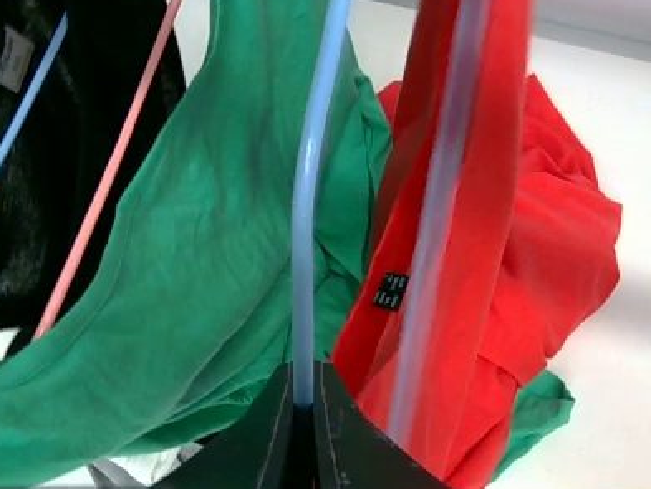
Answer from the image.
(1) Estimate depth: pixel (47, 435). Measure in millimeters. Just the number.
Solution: 206
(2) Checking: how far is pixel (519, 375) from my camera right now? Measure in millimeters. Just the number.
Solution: 435
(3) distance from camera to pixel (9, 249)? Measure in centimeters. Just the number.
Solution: 27.6
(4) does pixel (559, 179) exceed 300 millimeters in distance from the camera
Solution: Yes.
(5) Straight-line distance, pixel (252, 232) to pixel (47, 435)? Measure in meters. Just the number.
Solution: 0.164
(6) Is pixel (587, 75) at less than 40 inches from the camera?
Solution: Yes.
